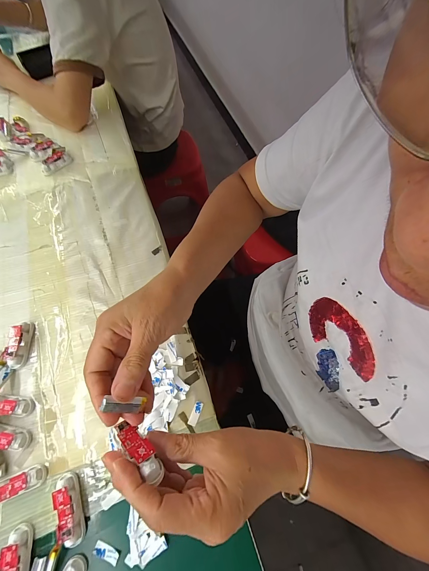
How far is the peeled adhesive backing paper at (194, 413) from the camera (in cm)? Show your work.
Edges: (200, 401), (190, 426)
Real size ≈ 3.2 cm
Size in pixels = √((200 − 190)² + (426 − 401)²) = 27 px
Focal length ≈ 250 px
Depth = focal length × real size / size in pixels = 250 × 3.2 / 27 = 29.6 cm
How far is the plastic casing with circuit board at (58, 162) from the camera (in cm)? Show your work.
Edges: (42, 171), (69, 154)
Real size ≈ 6.3 cm
Size in pixels = √((69 − 42)² + (171 − 154)²) = 32 px
Depth = focal length × real size / size in pixels = 250 × 6.3 / 32 = 49.2 cm
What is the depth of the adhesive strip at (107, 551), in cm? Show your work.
Edges: (94, 546), (118, 559)
Real size ≈ 2.8 cm
Size in pixels = √((118 − 94)² + (559 − 546)²) = 27 px
Depth = focal length × real size / size in pixels = 250 × 2.8 / 27 = 25.9 cm
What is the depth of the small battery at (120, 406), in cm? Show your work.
Edges: (101, 404), (143, 405)
Real size ≈ 3.4 cm
Size in pixels = √((143 − 101)² + (405 − 404)²) = 42 px
Depth = focal length × real size / size in pixels = 250 × 3.4 / 42 = 20.2 cm
